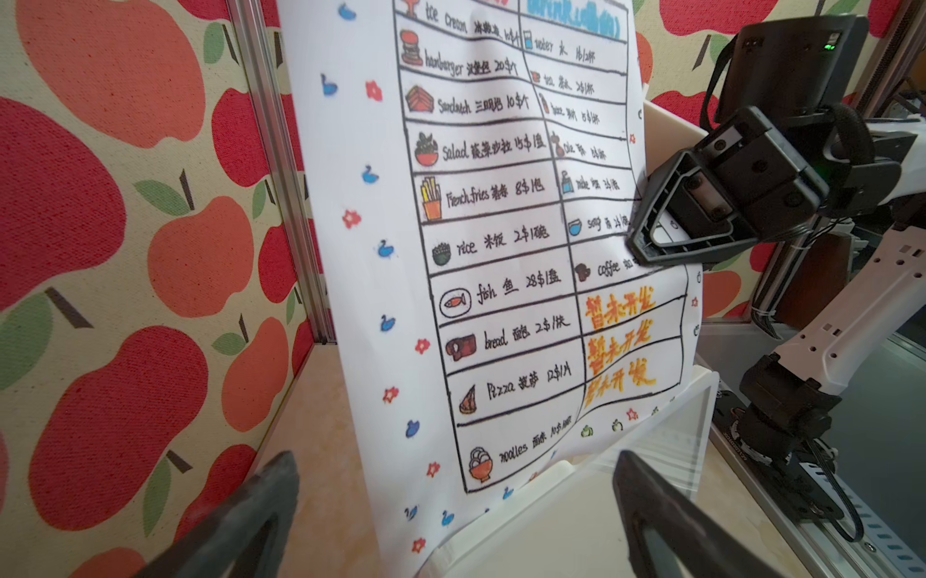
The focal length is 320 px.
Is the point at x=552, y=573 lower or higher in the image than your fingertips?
lower
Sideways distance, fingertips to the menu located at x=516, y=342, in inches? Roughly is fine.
1 right
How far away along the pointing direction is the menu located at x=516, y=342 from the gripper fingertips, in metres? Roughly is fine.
0.06
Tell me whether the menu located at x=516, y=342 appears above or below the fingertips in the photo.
above
